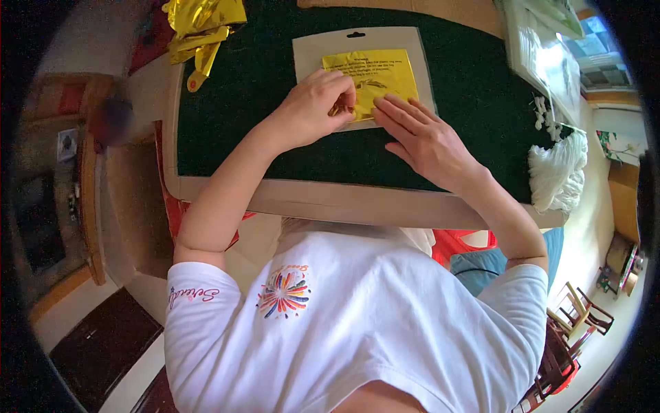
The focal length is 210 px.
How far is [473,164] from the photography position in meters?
0.211

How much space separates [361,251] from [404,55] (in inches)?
11.20

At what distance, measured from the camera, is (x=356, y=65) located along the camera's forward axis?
24.7 cm

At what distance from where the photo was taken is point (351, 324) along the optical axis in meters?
0.187

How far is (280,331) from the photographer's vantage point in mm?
168

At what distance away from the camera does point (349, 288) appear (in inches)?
8.75

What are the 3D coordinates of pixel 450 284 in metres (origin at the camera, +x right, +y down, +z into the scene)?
(0.151, 0.102, 0.224)

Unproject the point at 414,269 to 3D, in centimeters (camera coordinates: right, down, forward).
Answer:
(10.5, 8.3, 24.3)

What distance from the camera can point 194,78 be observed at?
0.266 meters

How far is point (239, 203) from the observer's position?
24.5 cm

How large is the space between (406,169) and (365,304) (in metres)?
0.183

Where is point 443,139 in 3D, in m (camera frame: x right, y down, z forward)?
(0.132, -0.076, 0.218)

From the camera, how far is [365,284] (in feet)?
0.743

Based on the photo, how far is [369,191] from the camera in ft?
0.982
